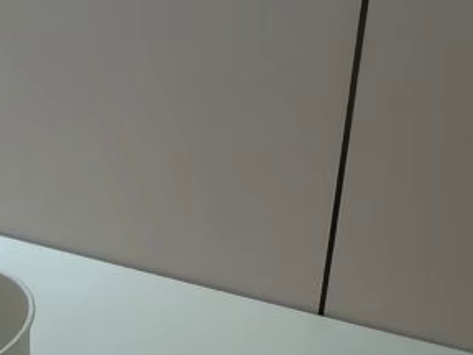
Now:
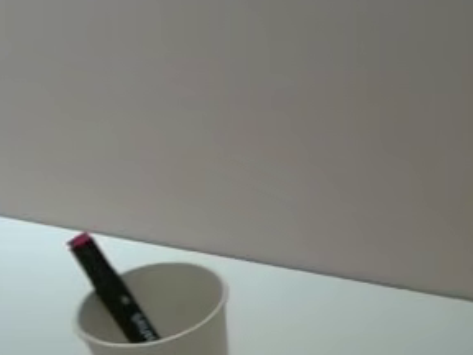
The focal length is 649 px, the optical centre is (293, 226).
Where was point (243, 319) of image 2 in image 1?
[46, 322]
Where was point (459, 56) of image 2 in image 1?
[319, 51]
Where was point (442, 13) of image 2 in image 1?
[306, 1]
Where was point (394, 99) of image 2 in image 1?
[243, 88]
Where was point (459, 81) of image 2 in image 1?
[316, 78]
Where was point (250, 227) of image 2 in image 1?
[60, 211]
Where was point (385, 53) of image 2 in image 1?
[237, 35]
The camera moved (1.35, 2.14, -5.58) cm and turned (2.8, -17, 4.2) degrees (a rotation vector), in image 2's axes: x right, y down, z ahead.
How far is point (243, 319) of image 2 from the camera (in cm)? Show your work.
In image 1: (46, 322)
Lens distortion: small
With the camera's turn undone = (46, 322) rotated by (-2.8, 17, -4.2) degrees = (256, 358)
Disparity in y = 358 - 319 = 39 px
Pixels from centre = 358 - 226 = 132 px
Depth = (focal length * move down - pixels from centre * move ahead) / disparity = (649 * 2.14 - 132 * (-5.58)) / 39 = (1388.86 - (-736.56)) / 39 = 2125.42 / 39 = 54.5 cm
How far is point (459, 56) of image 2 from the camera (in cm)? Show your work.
In image 1: (319, 51)
Lens distortion: small
With the camera's turn undone = (319, 51) rotated by (-2.8, 17, -4.2) degrees = (506, 67)
Disparity in x = 506 - 459 = 47 px
Pixels from centre = 506 - 293 = 213 px
Depth = (focal length * move right - pixels from centre * move ahead) / disparity = (649 * 1.35 - 213 * (-5.58)) / 47 = (876.15 - (-1188.54)) / 47 = 2064.69 / 47 = 43.9 cm
